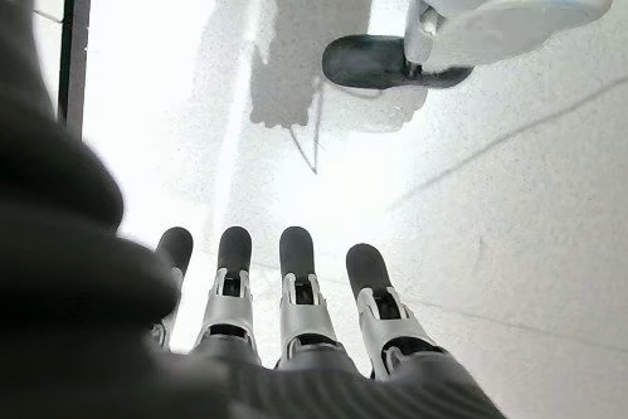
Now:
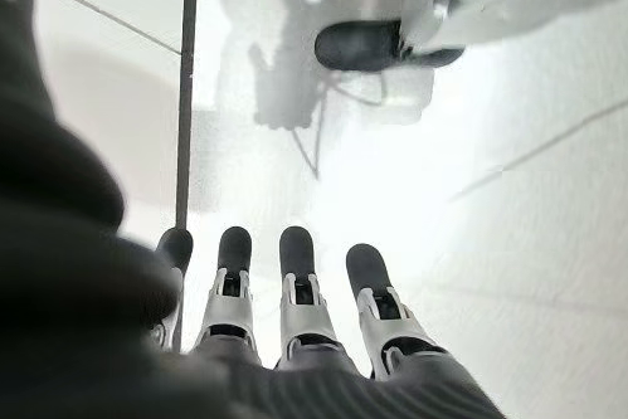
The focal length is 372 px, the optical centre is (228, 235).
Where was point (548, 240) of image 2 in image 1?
[404, 254]
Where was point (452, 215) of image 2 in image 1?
[323, 225]
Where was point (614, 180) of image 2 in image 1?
[462, 203]
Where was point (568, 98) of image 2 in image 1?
[425, 126]
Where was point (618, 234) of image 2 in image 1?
[464, 253]
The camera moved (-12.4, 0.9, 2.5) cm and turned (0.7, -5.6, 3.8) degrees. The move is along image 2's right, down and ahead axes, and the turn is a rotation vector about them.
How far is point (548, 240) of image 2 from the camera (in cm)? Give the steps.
Match in image 1: (404, 254)
Lens distortion: small
With the camera's turn undone = (404, 254) rotated by (-0.7, 5.6, -3.8) degrees = (452, 246)
Shift in x = 452 - 548 = -96 px
Pixels from centre = 452 - 228 = 224 px
Depth = (focal length * move right - pixels from centre * move ahead) / shift = (372 * (-12.4) - 224 * 2.5) / (-96) = (-4612.8 - 560) / (-96) = -5172.8 / (-96) = 53.9 cm
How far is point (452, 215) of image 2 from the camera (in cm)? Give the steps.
Match in image 1: (323, 225)
Lens distortion: small
With the camera's turn undone = (323, 225) rotated by (-0.7, 5.6, -3.8) degrees = (362, 222)
Shift in x = 362 - 452 = -90 px
Pixels from centre = 362 - 228 = 134 px
Depth = (focal length * move right - pixels from centre * move ahead) / shift = (372 * (-12.4) - 134 * 2.5) / (-90) = (-4612.8 - 335) / (-90) = -4947.8 / (-90) = 55.0 cm
